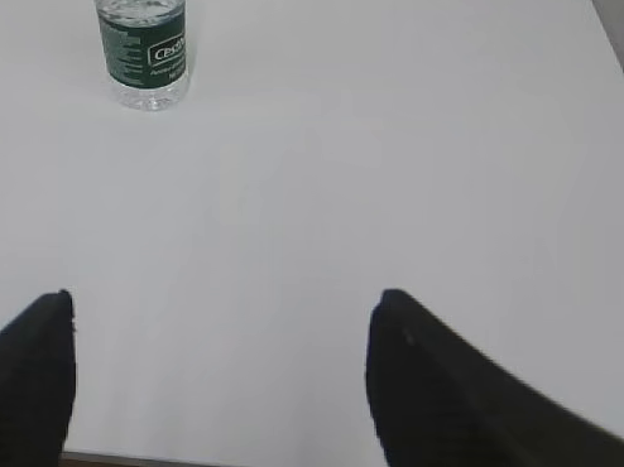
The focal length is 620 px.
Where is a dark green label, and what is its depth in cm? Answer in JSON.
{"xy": [145, 58], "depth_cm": 42.0}
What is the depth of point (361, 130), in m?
0.45
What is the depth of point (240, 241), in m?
0.39
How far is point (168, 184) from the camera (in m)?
0.42
